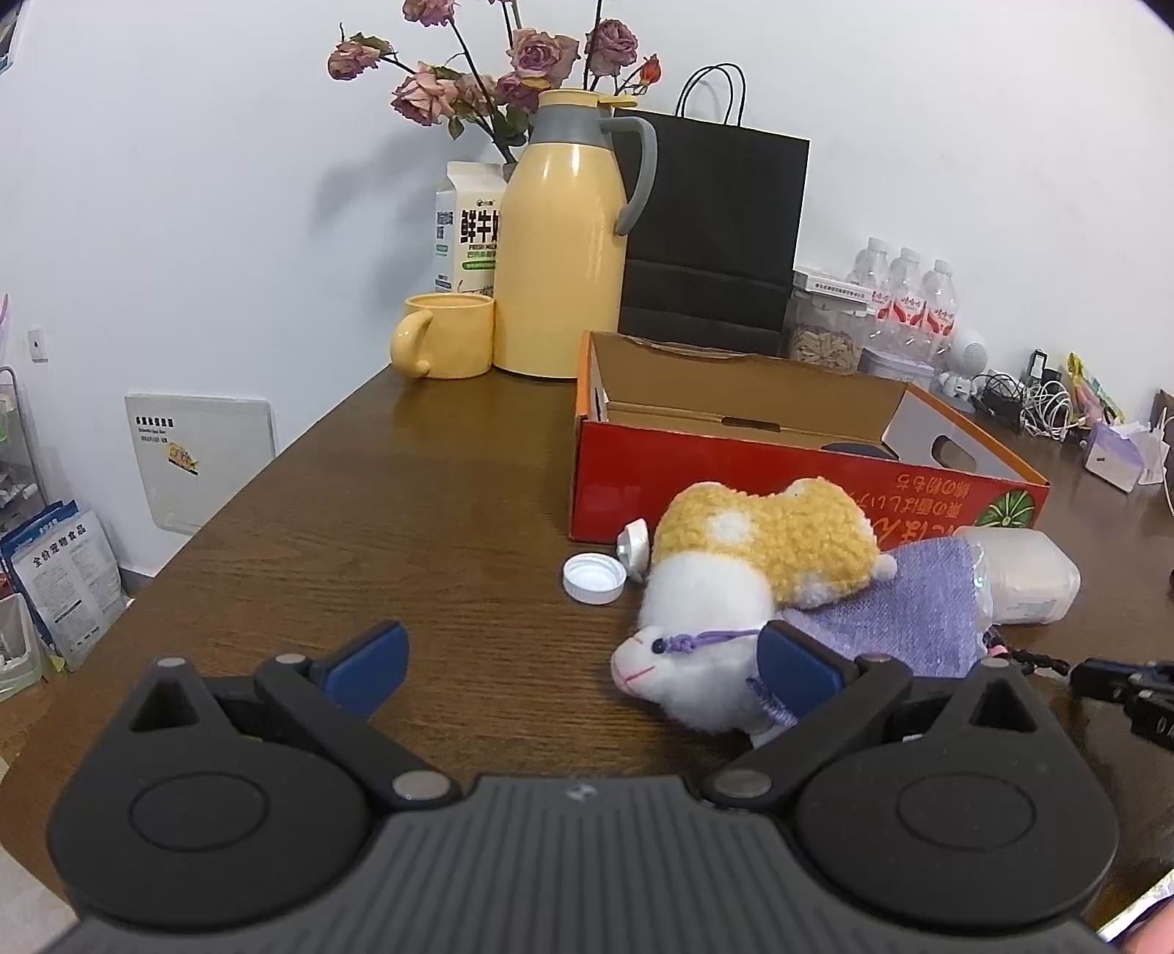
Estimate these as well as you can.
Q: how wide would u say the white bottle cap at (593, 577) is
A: 3.0 cm
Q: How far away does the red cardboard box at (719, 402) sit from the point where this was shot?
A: 49.0 cm
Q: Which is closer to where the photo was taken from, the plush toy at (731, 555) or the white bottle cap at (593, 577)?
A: The plush toy
